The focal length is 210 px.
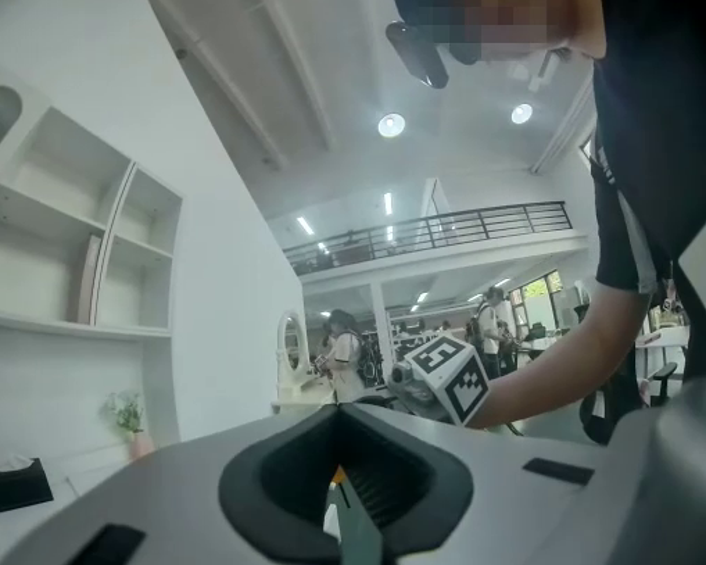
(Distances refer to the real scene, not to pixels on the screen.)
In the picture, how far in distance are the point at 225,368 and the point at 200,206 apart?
1.198 meters

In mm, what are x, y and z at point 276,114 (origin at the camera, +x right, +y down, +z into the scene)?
(-1785, -4249, 4329)

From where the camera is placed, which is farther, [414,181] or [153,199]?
[414,181]

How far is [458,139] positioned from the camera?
16.243ft

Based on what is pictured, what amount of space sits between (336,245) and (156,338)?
544.4 cm

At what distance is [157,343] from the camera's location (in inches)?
25.18

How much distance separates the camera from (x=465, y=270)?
5.065 metres

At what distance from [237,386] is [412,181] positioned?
20.727ft

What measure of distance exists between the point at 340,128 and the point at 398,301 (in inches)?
197.69

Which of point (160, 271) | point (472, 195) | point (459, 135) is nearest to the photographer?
point (160, 271)

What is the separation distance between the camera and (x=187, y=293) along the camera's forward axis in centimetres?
104.8

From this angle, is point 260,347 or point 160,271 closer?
point 160,271

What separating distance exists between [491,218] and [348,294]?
14.569 feet

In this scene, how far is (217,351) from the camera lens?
3.900ft

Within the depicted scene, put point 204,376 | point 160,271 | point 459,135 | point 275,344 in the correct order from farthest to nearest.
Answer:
point 459,135, point 275,344, point 204,376, point 160,271

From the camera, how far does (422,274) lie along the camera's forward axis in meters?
5.003

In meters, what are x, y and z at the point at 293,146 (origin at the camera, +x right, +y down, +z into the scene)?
(-1.526, -3.707, 5.056)

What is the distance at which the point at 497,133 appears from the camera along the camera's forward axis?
4711 mm

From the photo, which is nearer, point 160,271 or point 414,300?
point 160,271

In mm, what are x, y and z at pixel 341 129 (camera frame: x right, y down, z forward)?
(-213, -3938, 4828)

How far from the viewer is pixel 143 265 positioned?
27.44 inches

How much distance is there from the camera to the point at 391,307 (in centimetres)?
621.4

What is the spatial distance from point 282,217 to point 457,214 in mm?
4949
